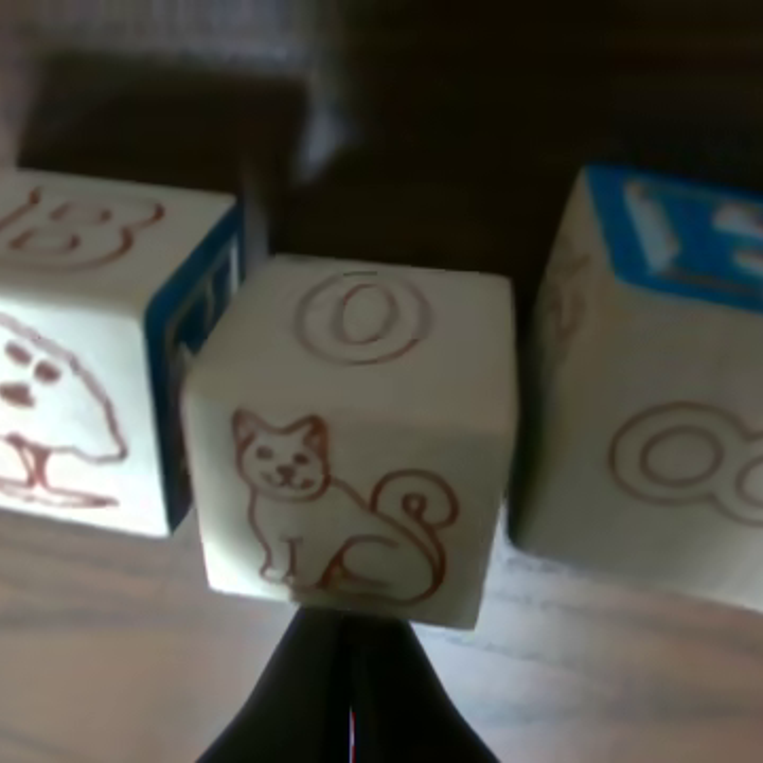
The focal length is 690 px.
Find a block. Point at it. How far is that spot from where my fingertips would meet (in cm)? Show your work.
Where the fingertips would meet: at (335, 631), depth ≈ 9.5 cm
Block: at (39, 304), depth ≈ 6.1 cm
Forward = object depth − fingertip depth = 6.1 − 9.5 = -3.4 cm
Right of the fingertips ≈ -2.6 cm
Down from the fingertips ≈ -4.1 cm
Distance = √(forward² + right² + down²) = √((-3.4)² + (-2.6)² + (-4.1)²) = 5.9 cm
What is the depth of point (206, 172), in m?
0.081
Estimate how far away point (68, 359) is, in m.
0.063
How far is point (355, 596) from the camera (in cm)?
7.2
